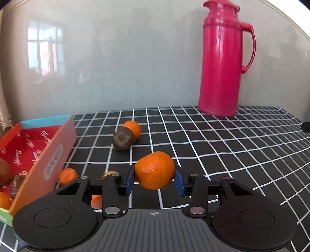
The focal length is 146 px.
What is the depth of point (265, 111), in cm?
45.8
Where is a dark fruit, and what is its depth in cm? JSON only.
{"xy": [122, 138], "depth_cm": 25.2}
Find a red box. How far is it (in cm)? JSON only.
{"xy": [41, 155], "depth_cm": 14.8}
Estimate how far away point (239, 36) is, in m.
0.288
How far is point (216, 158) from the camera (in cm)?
23.9
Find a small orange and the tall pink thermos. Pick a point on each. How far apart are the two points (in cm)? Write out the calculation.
Small orange: pixel (134, 128), depth ≈ 27.5 cm
Tall pink thermos: pixel (222, 64), depth ≈ 33.8 cm
Offset across the image ≈ 29.3 cm
Depth offset = 33.8 - 27.5 = 6.3 cm
Total distance = √(offset across the image² + depth offset²) = √(29.3² + 6.3²) = 30.0 cm
